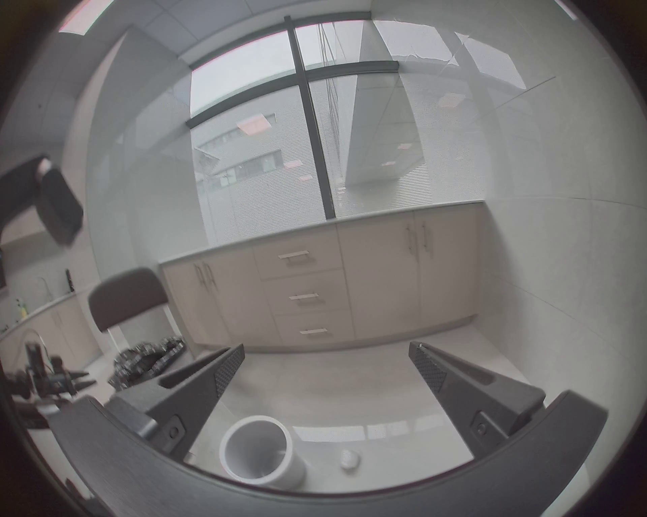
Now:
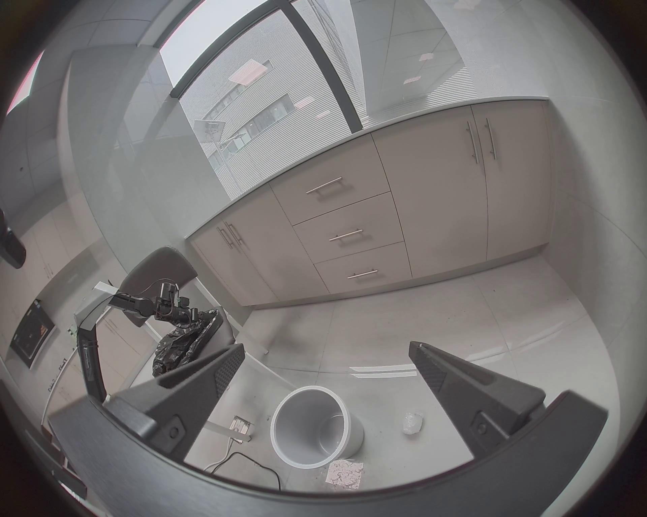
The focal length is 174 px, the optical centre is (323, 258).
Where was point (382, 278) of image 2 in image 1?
[330, 336]
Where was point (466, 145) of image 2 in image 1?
[406, 240]
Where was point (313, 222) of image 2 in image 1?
[279, 281]
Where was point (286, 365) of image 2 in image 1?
[233, 405]
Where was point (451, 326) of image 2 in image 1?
[386, 380]
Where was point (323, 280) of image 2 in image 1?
[278, 332]
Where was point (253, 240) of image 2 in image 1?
[224, 284]
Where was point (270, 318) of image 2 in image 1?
hidden
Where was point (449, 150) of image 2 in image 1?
[392, 243]
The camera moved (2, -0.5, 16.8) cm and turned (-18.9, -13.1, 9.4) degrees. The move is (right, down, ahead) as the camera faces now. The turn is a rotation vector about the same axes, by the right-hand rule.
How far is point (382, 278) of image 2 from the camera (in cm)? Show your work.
In image 1: (330, 336)
Lens distortion: small
With the camera's turn undone = (330, 336) rotated by (18.9, 13.1, -9.4) degrees = (376, 271)
Shift in y = 271 - 278 = -7 px, too small to triangulate
Estimated depth: about 83.4 cm
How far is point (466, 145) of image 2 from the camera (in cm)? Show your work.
In image 1: (406, 240)
Lens distortion: too large to triangulate
Estimated depth: about 42.3 cm
